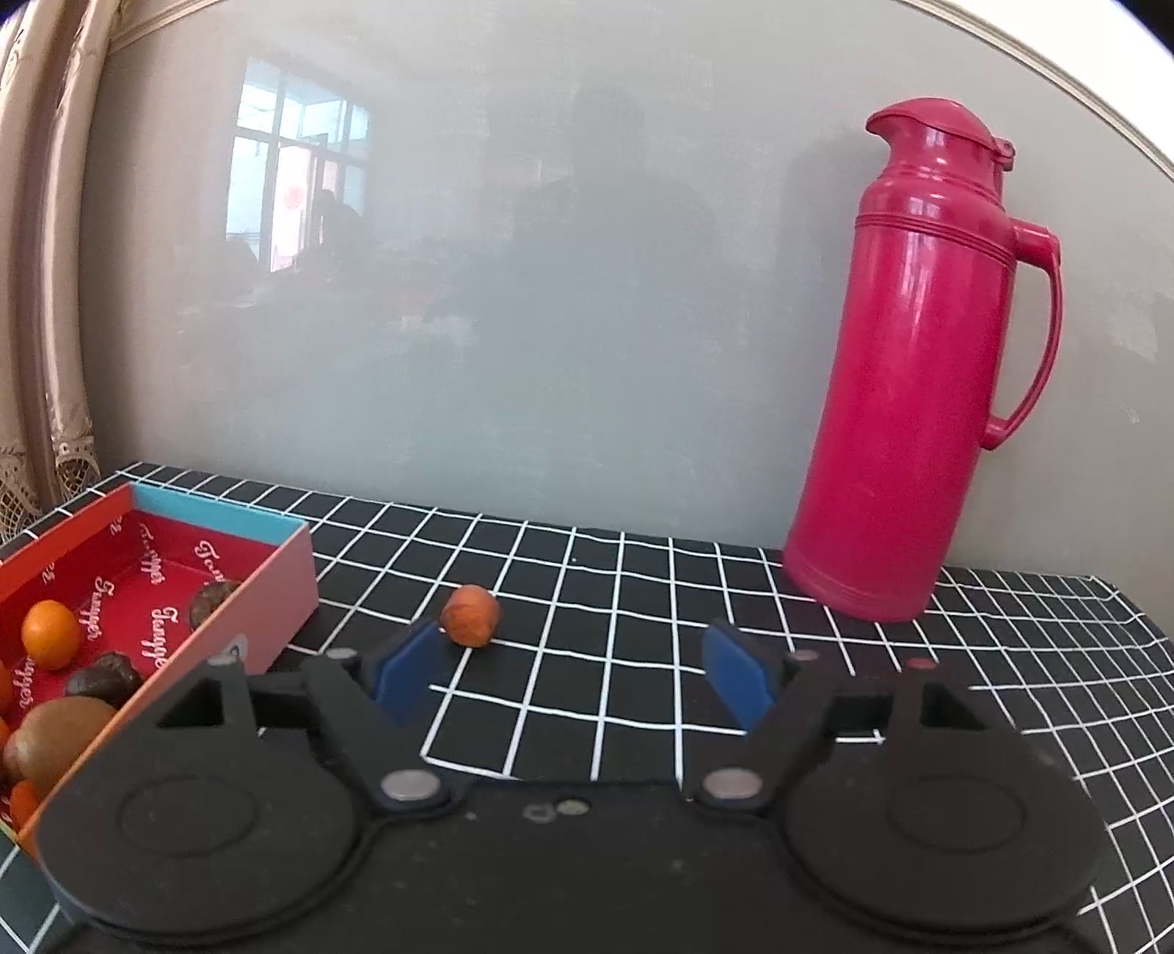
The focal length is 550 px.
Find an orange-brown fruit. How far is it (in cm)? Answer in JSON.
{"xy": [470, 614], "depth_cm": 28.7}
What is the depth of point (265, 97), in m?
0.35
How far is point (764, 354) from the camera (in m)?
0.41
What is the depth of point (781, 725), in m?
0.07
